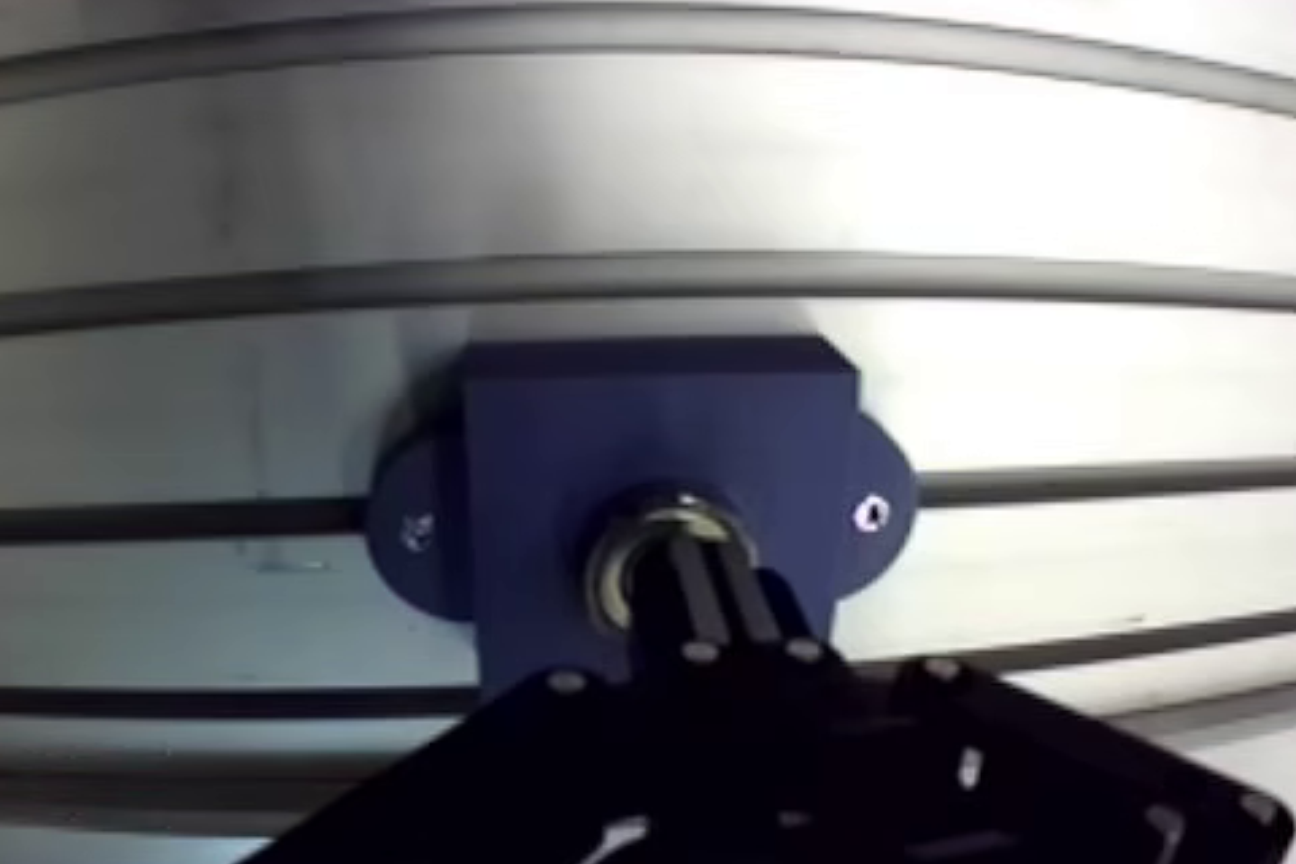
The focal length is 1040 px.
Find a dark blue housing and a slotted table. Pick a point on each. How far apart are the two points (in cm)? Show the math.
Dark blue housing: at (557, 430), depth ≈ 19.1 cm
Slotted table: at (139, 206), depth ≈ 19.3 cm
Offset in the image plane ≈ 9.5 cm
Depth offset = 19.3 − 19.1 = 0.2 cm
Distance = √(offset in the image plane² + depth offset²) = √(9.5² + 0.2²) = 9.5 cm
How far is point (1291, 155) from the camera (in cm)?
19.2
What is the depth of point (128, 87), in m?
0.183
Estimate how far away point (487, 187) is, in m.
0.195
